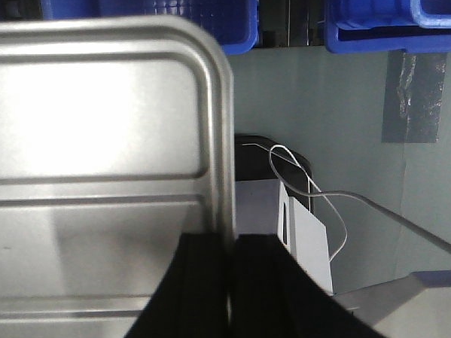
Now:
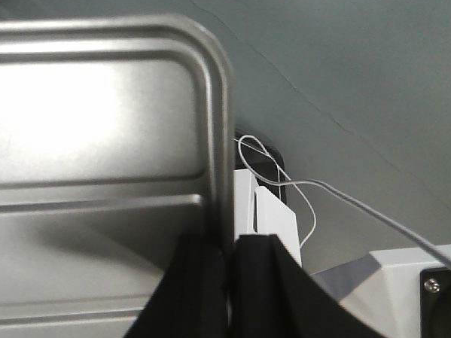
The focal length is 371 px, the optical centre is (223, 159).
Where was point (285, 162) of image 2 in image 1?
[317, 173]
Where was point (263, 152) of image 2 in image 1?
[294, 162]
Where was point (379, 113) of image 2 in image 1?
[418, 127]
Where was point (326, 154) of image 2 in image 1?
[361, 167]
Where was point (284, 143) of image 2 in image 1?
[318, 154]
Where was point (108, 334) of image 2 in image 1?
hidden
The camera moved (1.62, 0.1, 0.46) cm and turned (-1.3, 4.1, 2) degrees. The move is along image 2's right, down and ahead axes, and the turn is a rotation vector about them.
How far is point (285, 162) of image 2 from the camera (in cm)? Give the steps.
Same point in image 1: (317, 173)
Lens distortion: small
Corrected for the turn = (317, 173) rotated by (1.3, -4.1, -2) degrees = (289, 162)
Shift in x = 289 - 285 = 4 px, too small to triangulate
Depth by eye ≈ 109.5 cm
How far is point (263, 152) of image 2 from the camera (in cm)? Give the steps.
Same point in image 1: (294, 162)
Lens distortion: small
Corrected for the turn = (294, 162) rotated by (1.3, -4.1, -2) degrees = (267, 152)
Shift in x = 267 - 263 = 4 px, too small to triangulate
Depth by eye ≈ 116.3 cm
